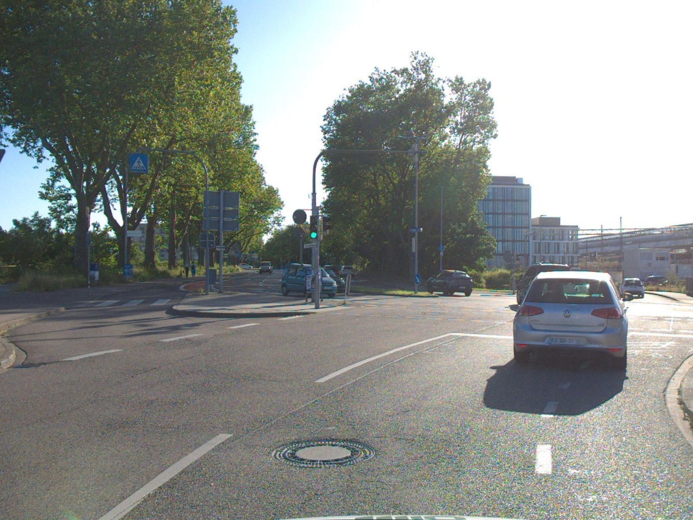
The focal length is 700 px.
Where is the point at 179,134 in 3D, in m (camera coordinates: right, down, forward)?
(-12.31, -8.80, 52.11)

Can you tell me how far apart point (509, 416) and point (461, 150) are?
59873 millimetres

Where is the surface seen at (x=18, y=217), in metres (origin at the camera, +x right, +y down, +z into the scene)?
(-26.95, -3.33, 58.57)

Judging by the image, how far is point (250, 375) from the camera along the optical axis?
9.51 meters

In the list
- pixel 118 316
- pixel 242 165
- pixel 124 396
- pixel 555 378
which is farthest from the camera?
pixel 242 165

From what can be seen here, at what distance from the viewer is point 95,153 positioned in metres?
44.7

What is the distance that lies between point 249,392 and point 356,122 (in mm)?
54953

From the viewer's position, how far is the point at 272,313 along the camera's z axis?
2126cm

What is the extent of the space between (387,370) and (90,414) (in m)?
4.23

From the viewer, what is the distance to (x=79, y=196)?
44980 millimetres

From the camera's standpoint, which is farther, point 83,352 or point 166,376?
point 83,352

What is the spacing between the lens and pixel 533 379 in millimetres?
9234

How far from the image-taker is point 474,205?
66381mm

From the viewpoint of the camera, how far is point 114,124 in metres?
37.9

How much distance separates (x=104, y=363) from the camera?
35.5 ft

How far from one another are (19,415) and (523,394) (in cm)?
549

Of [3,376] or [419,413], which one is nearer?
[419,413]

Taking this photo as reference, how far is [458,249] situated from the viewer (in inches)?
2710

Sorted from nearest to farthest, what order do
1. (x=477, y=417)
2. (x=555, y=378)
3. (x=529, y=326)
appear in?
(x=477, y=417) < (x=555, y=378) < (x=529, y=326)

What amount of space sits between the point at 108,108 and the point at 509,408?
3573cm

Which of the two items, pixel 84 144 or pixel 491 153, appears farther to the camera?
pixel 491 153

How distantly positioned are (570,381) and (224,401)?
14.9 ft

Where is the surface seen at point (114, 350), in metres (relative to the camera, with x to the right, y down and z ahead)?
(-4.10, 1.52, 12.53)
